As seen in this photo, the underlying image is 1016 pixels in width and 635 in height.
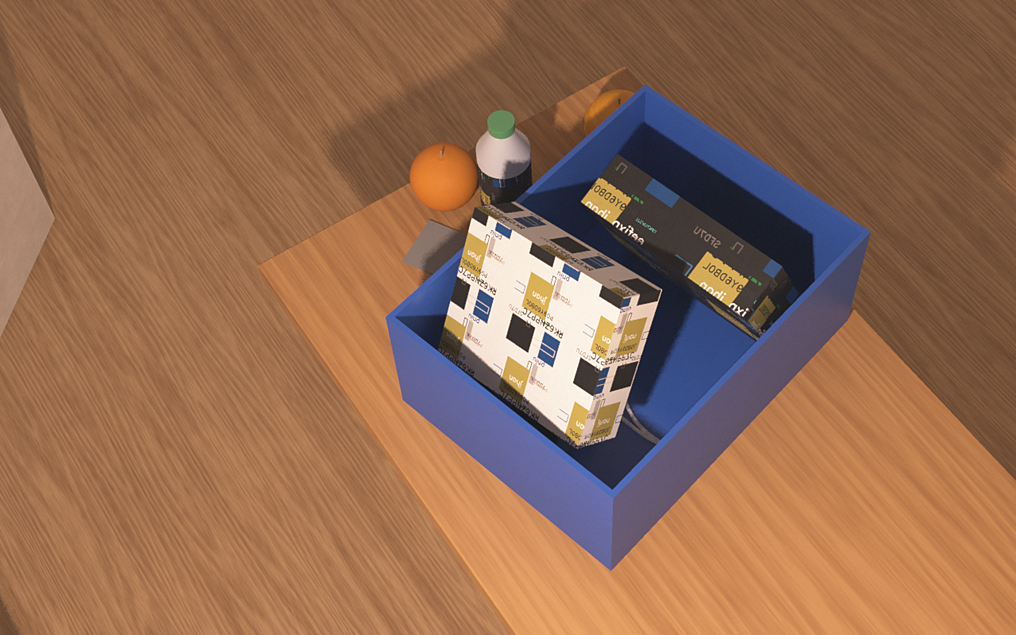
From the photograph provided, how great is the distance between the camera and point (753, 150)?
2711 mm

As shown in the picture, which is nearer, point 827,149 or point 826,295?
point 826,295

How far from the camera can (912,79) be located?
109.43 inches

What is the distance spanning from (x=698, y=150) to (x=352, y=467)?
94.4 centimetres

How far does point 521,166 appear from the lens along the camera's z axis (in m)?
1.73

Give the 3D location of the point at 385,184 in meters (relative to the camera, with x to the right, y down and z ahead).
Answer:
(-0.214, -0.232, 2.707)

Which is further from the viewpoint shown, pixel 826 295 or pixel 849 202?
pixel 849 202

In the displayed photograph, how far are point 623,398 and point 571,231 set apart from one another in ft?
1.00

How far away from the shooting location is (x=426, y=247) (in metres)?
1.80

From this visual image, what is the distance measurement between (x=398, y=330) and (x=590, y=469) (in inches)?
10.25

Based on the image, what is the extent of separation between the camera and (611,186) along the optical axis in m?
1.61

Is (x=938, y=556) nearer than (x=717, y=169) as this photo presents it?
Yes

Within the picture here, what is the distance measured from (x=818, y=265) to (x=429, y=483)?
481mm

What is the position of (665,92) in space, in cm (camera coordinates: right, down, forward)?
(28.3, -40.4, 278.9)

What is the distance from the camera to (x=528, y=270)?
4.955 feet

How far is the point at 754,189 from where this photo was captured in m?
1.67

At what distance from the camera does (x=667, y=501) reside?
1.59 meters
